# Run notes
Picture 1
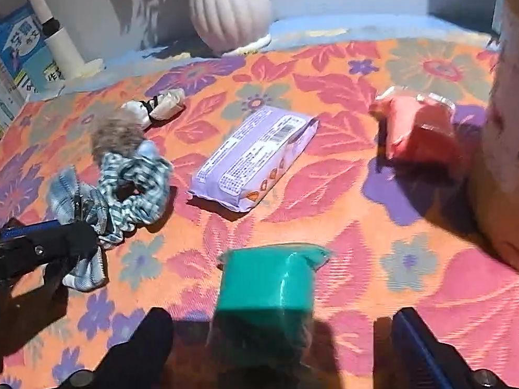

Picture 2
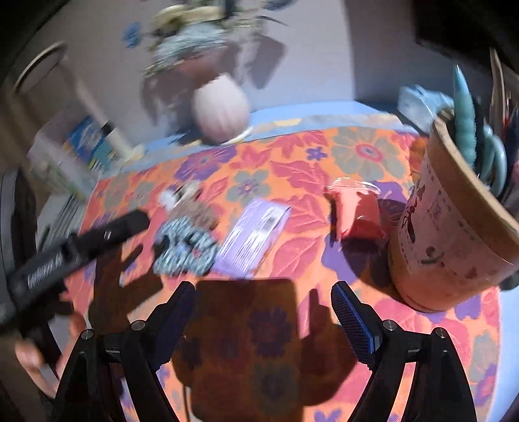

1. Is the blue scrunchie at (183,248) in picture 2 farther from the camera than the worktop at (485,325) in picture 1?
Yes.
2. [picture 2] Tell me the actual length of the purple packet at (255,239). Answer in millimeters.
Approximately 82 millimeters.
